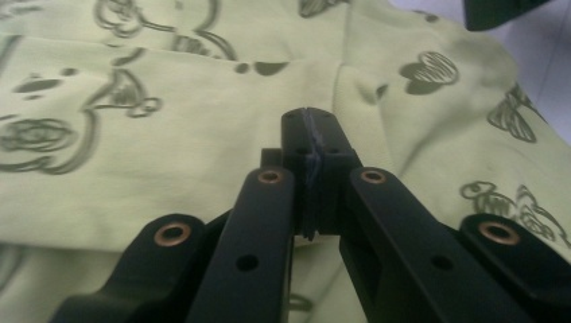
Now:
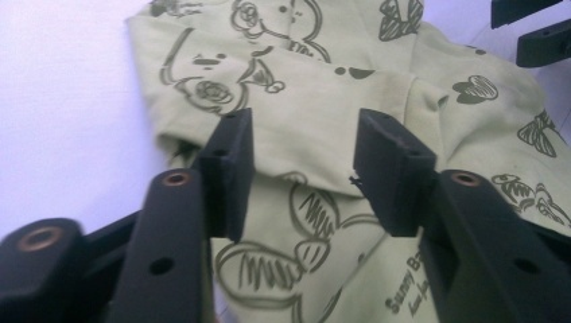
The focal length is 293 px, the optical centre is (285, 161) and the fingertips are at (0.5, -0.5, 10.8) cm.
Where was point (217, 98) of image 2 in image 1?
[43, 144]
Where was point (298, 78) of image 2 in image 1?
[181, 89]
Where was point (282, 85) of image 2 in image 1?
[156, 103]
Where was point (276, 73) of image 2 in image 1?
[150, 86]
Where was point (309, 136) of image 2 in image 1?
[191, 173]
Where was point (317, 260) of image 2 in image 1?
out of view
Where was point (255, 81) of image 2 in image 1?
[113, 103]
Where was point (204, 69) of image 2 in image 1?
[28, 99]
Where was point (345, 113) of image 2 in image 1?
[248, 127]
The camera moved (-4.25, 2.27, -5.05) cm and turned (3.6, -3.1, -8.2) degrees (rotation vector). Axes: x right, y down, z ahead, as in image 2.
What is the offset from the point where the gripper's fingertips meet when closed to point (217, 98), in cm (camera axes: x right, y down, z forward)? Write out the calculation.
Same point in image 1: (43, 144)
Lens distortion: small
With the camera's turn undone = (43, 144) rotated by (-3.6, 3.1, 8.2) degrees = (73, 131)
Shift in x = 73 − 217 = -144 px
Pixels from centre = 73 − 285 = -212 px
Depth = (focal length × move right − pixels from centre × move ahead) / shift = (293 × (-4.25) − (-212) × (-5.05)) / (-144) = (-1245.25 − 1070.6) / (-144) = -2315.85 / (-144) = 16.1 cm
Right of the camera = (x − centre x) × depth / focal length = (217 − 285) × 16.1 / 293 = -3.7 cm
Down from the camera = (y − centre y) × depth / focal length = (98 − 161) × 16.1 / 293 = -3.5 cm
Offset = (right, down, depth) − fingertips = (-3.7, -3.5, 16.1) − (0.5, -0.5, 10.8) = (-4.2, -3.0, 5.3) cm
Is that point where the fingertips would close? no
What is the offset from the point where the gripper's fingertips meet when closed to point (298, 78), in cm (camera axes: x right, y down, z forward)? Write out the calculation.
Same point in image 1: (181, 89)
Lens distortion: small
With the camera's turn undone = (181, 89) rotated by (-3.6, 3.1, 8.2) degrees = (209, 97)
Shift in x = 209 − 298 = -89 px
Pixels from centre = 209 − 285 = -76 px
Depth = (focal length × move right − pixels from centre × move ahead) / shift = (293 × (-4.25) − (-76) × (-5.05)) / (-89) = (-1245.25 − 383.8) / (-89) = -1629.05 / (-89) = 18.3 cm
Right of the camera = (x − centre x) × depth / focal length = (298 − 285) × 18.3 / 293 = 0.8 cm
Down from the camera = (y − centre y) × depth / focal length = (78 − 161) × 18.3 / 293 = -5.2 cm
Offset = (right, down, depth) − fingertips = (0.8, -5.2, 18.3) − (0.5, -0.5, 10.8) = (0.3, -4.7, 7.5) cm
Is that point where the fingertips would close? no
